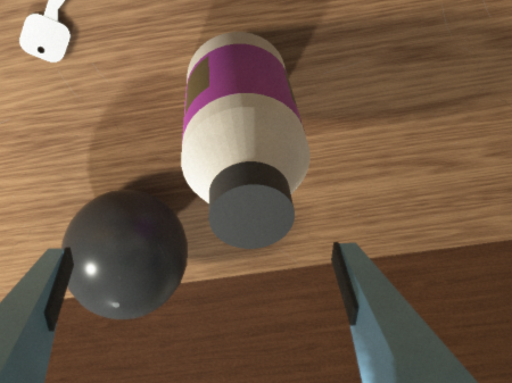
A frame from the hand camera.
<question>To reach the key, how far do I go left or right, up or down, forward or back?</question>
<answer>7.5 cm to the left; 1.5 cm up; 14.0 cm forward</answer>
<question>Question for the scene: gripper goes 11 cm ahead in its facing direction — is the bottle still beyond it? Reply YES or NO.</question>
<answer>NO</answer>
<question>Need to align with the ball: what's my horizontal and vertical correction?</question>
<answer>3.9 cm to the left; 8.6 cm down</answer>
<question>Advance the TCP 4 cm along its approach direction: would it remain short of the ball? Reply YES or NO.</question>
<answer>YES</answer>
